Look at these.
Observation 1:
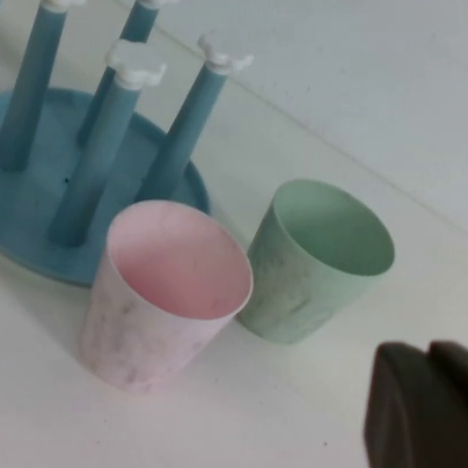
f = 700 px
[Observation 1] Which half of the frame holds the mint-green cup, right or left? right
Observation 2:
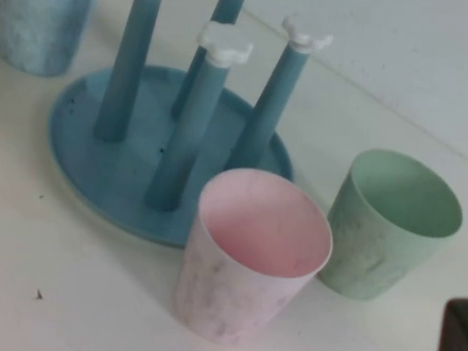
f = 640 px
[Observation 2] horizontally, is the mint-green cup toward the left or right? right
